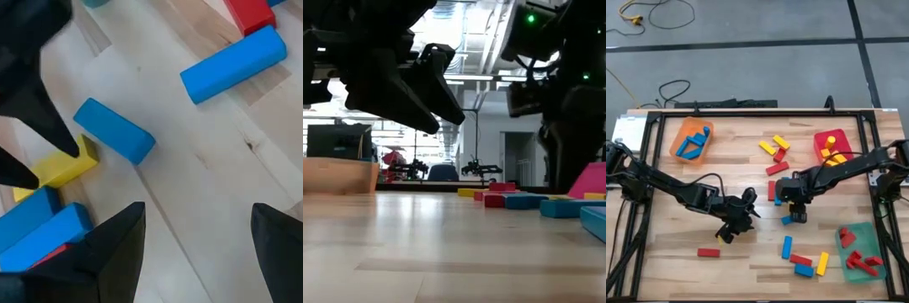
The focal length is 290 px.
Quick one: fingertip distance to the yellow block @ column 58, row 170?
approximately 16.2 cm

